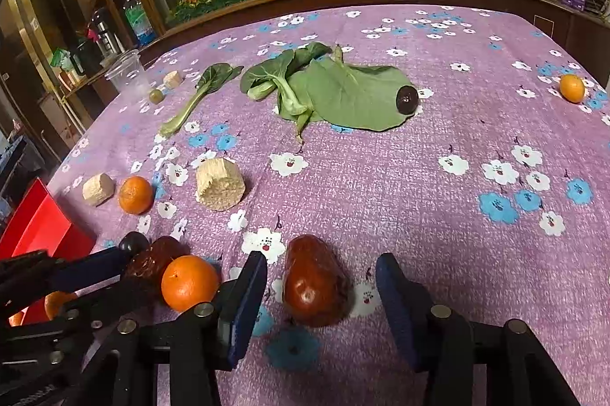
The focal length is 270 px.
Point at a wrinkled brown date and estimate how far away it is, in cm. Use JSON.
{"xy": [315, 284], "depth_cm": 11.0}
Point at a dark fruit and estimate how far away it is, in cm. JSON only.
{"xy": [408, 99], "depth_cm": 20.3}
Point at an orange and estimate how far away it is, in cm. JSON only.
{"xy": [190, 280], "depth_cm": 12.4}
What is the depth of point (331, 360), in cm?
10.8
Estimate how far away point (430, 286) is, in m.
0.12
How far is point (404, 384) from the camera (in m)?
0.09
